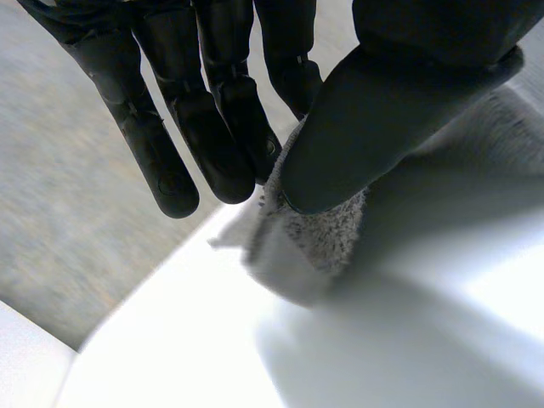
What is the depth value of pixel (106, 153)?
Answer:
50.6 cm
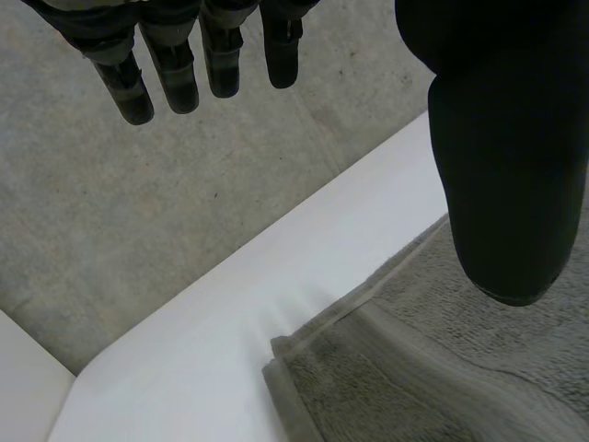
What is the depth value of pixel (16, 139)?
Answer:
50.9 cm
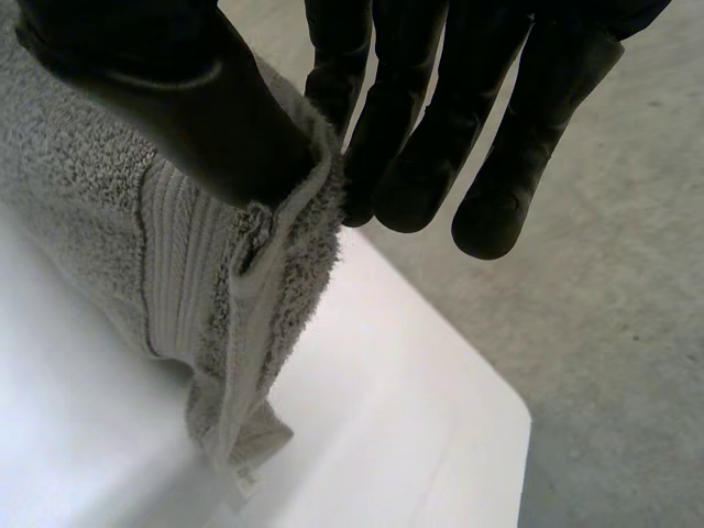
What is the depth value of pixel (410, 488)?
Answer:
46.3 cm
